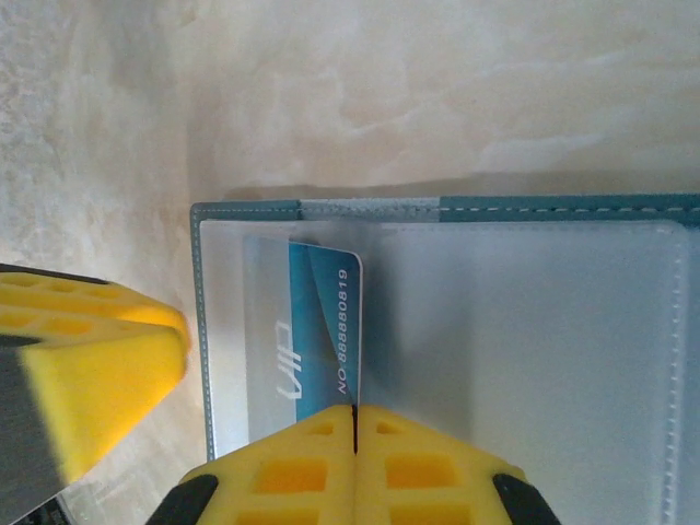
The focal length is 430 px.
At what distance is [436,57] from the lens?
3.48 inches

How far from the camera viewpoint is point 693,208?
63 mm

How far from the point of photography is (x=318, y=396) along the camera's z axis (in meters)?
0.11

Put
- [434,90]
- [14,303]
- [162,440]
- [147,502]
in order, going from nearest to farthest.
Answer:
[434,90] < [14,303] < [162,440] < [147,502]

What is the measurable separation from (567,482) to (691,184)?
56 mm

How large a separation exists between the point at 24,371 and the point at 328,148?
0.09 meters

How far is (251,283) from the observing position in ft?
0.44

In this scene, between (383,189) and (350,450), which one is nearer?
(350,450)

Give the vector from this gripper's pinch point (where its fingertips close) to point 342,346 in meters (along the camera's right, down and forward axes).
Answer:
(-0.002, -0.017, 0.008)

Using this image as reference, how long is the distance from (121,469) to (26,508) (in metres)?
0.19

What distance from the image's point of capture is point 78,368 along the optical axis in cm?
9.8

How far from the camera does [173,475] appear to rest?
8.13 inches

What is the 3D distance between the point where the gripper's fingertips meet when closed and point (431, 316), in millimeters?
30

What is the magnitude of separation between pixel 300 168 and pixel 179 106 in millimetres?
73

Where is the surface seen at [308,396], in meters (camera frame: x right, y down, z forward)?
(-0.011, 0.034, 0.112)

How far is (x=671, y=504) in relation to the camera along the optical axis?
69mm

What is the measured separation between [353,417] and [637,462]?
0.05 m

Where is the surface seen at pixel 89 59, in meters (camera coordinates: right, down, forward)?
(-0.135, -0.108, 0.221)

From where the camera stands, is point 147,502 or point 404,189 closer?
point 404,189

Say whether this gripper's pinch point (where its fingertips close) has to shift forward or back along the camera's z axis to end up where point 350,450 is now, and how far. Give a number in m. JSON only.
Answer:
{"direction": "back", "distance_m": 0.023}

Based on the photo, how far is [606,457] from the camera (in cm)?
7.5

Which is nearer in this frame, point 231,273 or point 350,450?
point 350,450

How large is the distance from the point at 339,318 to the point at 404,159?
4.0 cm

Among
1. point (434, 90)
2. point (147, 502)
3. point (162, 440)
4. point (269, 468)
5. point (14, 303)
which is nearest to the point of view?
point (269, 468)

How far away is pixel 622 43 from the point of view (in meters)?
0.07

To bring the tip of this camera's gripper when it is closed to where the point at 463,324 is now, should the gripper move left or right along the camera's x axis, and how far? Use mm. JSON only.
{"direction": "right", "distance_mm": 23}

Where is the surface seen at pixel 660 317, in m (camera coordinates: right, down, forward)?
(0.049, 0.008, 0.067)
